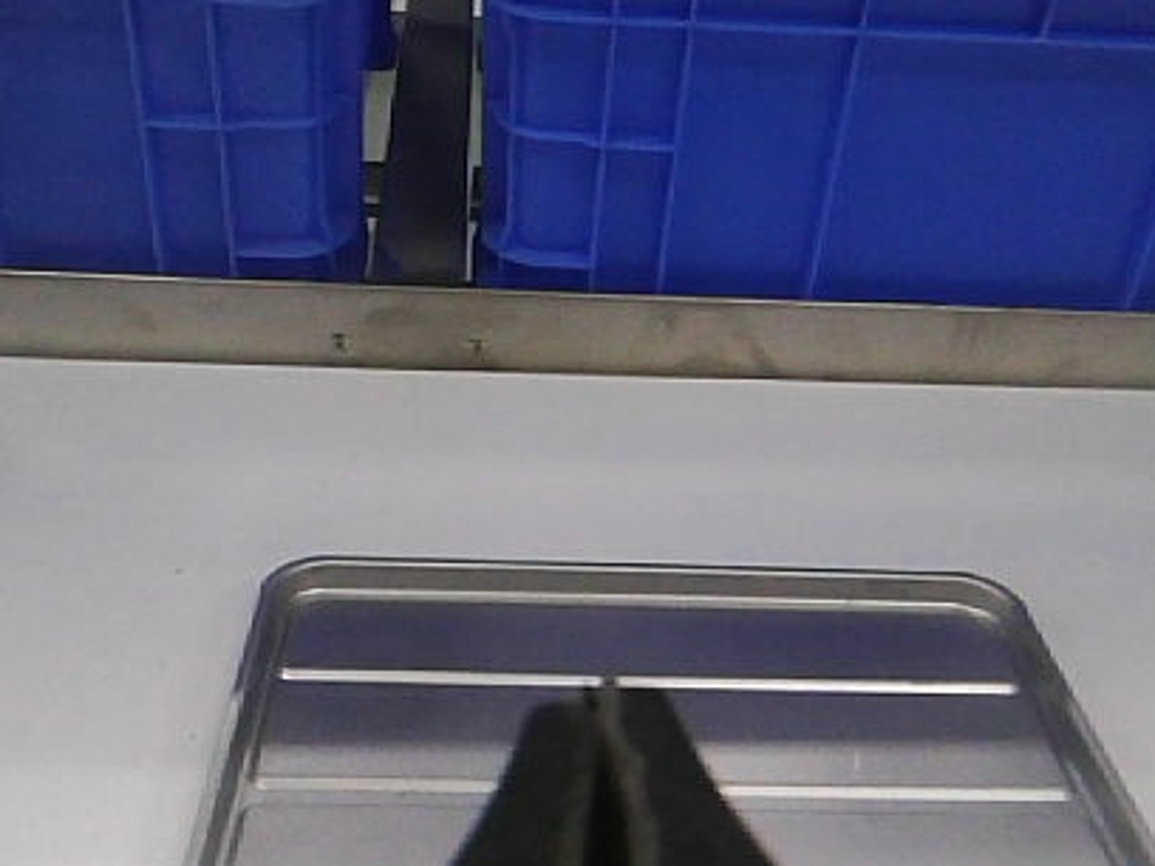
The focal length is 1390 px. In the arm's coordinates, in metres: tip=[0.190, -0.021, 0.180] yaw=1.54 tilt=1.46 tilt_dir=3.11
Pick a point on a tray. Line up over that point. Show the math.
Tray: pixel (811, 737)
Spot straight below the gripper: below the image
Gap right in the image ≈ 0.066 m
Gap up in the image ≈ 0.220 m
Image right, in the arm's axes = (cos(yaw), sin(yaw)) = (cos(1.54), sin(1.54)) = (0.031, 1.000)
Image up, in the arm's axes = (-sin(yaw), cos(yaw)) = (-1.000, 0.031)
Move = gap right × image right + gap up × image up = 0.066 × (0.031, 1.000) + 0.220 × (-1.000, 0.031) = (-0.218, 0.073) m
New position = tip + move = (0.190, -0.021) + (-0.218, 0.073) = (-0.028, 0.052) m
Length of the move = √((-0.218)² + 0.073²) = 0.230 m
Already lined up (within 0.02 m)? 0.230 ≥ 0.02, so no
